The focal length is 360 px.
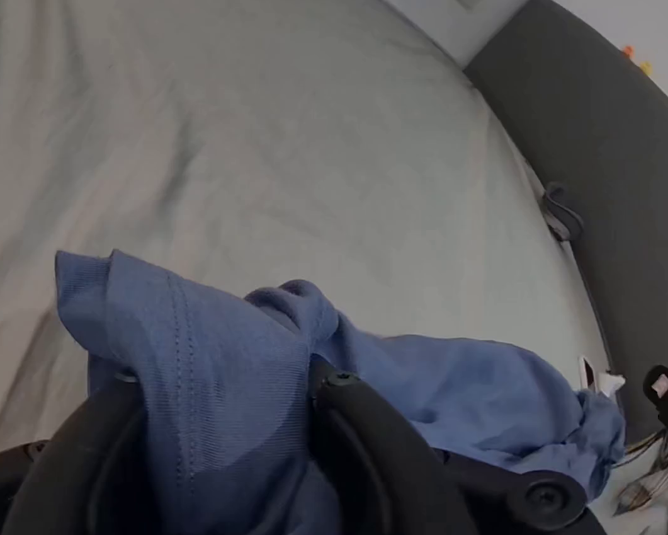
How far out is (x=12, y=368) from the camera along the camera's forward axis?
100 mm

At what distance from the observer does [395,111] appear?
1.548ft

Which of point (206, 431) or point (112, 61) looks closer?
point (206, 431)

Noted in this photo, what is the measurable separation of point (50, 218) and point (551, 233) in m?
0.944

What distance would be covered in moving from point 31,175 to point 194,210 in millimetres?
93

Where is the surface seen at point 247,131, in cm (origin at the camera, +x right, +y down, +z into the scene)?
(-6.3, -10.2, 24.9)

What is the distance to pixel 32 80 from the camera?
0.454ft

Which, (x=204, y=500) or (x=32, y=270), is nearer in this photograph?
(x=204, y=500)

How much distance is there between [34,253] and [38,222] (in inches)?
0.63

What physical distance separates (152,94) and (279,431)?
22.2 cm

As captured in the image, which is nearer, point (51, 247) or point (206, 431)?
point (206, 431)

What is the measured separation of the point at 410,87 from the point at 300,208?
18.86 inches

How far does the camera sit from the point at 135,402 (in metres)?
0.078

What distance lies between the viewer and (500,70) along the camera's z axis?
120.9 cm

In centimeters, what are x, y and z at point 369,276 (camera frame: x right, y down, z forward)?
(2.6, 0.7, 26.8)

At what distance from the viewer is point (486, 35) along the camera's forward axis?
4.219 ft

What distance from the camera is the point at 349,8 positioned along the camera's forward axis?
0.673 meters

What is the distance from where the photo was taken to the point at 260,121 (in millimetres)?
264

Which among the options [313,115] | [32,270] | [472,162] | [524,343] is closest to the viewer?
[32,270]

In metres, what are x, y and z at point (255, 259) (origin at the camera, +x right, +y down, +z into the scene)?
(-0.045, -0.004, 0.205)

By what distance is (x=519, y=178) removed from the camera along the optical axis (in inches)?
32.89

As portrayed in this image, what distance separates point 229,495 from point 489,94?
4.949 feet

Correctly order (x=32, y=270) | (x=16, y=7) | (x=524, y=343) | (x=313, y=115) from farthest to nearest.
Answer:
(x=524, y=343) > (x=313, y=115) > (x=16, y=7) > (x=32, y=270)
